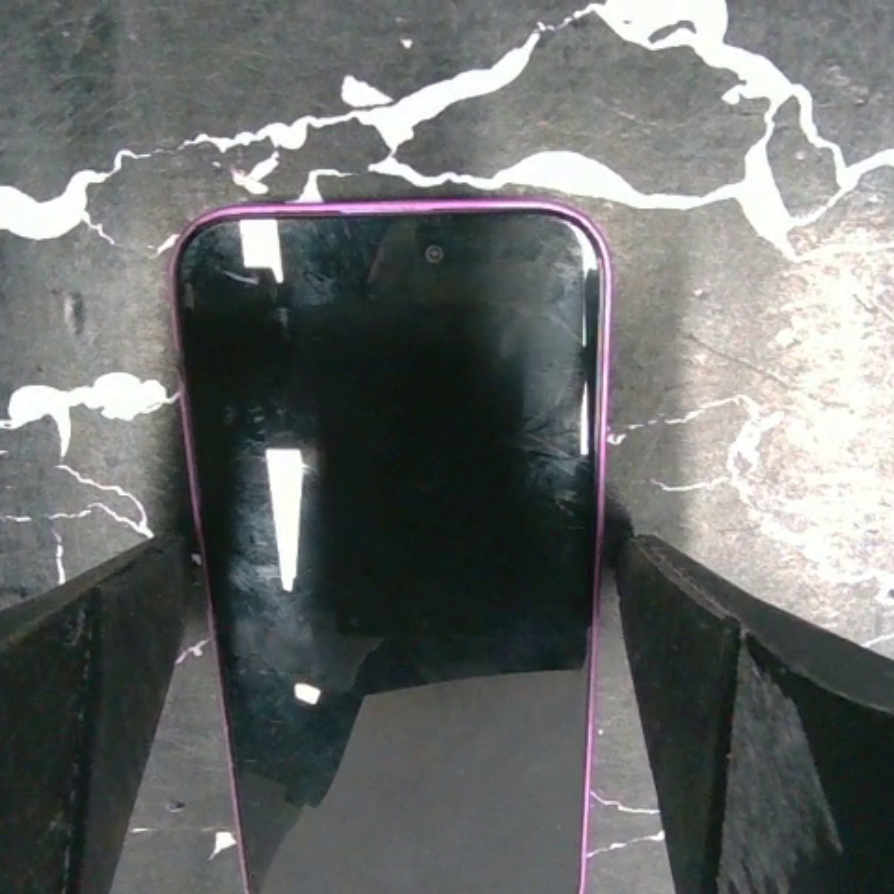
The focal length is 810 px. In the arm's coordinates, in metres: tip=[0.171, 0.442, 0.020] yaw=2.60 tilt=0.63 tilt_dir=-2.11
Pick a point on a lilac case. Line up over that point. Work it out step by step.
Lilac case: pixel (393, 205)
Spot straight below the gripper: (400, 550)
Offset right in the picture ≈ 0.000 m
Offset up in the picture ≈ 0.061 m
Picture right, in the arm's axes = (cos(yaw), sin(yaw)) = (cos(2.60), sin(2.60)) = (-0.857, 0.516)
Picture up, in the arm's axes = (-sin(yaw), cos(yaw)) = (-0.516, -0.857)
Move = offset right × picture right + offset up × picture up = 0.000 × (-0.857, 0.516) + 0.061 × (-0.516, -0.857) = (-0.031, -0.052) m
New position = tip + move = (0.171, 0.442) + (-0.031, -0.052) = (0.140, 0.390) m
Length of the move = √((-0.031)² + (-0.052)²) = 0.061 m
Lined up before the move (within 0.02 m)? 0.061 ≥ 0.02, so no
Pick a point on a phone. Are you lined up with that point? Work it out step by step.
Phone: pixel (393, 352)
Spot straight below the gripper: (400, 550)
Offset right in the picture ≈ -0.001 m
Offset up in the picture ≈ 0.037 m
Picture right, in the arm's axes = (cos(yaw), sin(yaw)) = (cos(2.60), sin(2.60)) = (-0.857, 0.516)
Picture up, in the arm's axes = (-sin(yaw), cos(yaw)) = (-0.516, -0.857)
Move = offset right × picture right + offset up × picture up = -0.001 × (-0.857, 0.516) + 0.037 × (-0.516, -0.857) = (-0.018, -0.032) m
New position = tip + move = (0.171, 0.442) + (-0.018, -0.032) = (0.153, 0.410) m
Length of the move = √((-0.018)² + (-0.032)²) = 0.037 m
Lined up (within 0.02 m)? 0.037 ≥ 0.02, so no
